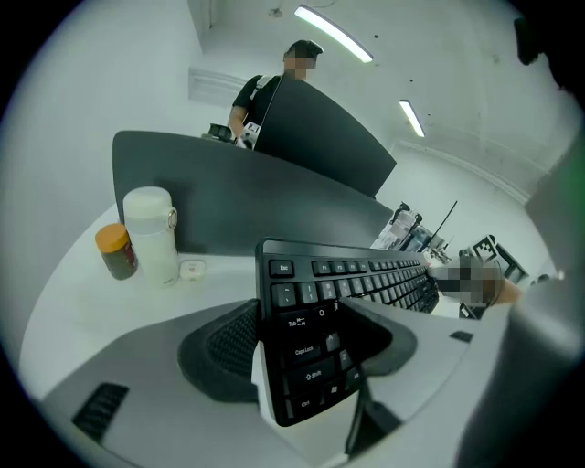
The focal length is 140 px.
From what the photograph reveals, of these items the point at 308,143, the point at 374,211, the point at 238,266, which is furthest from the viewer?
the point at 374,211

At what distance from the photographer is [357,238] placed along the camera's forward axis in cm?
49.7

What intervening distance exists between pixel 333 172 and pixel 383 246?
0.454 metres

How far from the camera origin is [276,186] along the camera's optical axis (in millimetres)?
267

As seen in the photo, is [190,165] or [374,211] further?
[374,211]

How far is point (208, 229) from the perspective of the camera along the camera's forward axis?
26.7cm

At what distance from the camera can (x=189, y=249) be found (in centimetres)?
27.5

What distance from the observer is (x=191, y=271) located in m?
0.237

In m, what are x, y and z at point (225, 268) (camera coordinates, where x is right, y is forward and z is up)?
(-0.165, 0.305, -0.089)

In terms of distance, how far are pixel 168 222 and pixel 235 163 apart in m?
0.142

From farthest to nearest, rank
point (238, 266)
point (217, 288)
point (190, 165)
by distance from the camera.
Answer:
point (238, 266) → point (217, 288) → point (190, 165)

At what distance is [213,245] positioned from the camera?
294 millimetres

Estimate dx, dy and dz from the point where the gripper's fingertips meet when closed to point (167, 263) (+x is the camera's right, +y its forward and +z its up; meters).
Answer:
(-0.226, 0.075, -0.003)

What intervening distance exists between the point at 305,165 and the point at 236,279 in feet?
1.273

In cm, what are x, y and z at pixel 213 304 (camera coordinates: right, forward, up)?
(-15.6, 22.6, -14.3)

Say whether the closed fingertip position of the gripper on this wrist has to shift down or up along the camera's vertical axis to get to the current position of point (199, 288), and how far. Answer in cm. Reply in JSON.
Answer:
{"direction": "down", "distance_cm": 6.4}

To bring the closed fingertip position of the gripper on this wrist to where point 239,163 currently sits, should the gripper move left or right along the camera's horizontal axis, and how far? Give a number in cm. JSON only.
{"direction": "left", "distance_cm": 10.1}

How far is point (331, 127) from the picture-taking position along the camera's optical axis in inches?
13.96

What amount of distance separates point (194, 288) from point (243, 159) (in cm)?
26.8

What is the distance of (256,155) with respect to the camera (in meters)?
0.219

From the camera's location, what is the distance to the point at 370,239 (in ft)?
1.786

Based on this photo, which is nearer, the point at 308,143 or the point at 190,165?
the point at 190,165

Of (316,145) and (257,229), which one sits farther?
(316,145)

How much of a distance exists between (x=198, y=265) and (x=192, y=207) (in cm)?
12.3

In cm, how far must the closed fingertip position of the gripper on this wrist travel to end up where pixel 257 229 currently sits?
23.2

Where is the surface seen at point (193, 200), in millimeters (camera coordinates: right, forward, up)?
(-187, 219, 57)

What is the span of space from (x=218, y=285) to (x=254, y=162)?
0.854ft
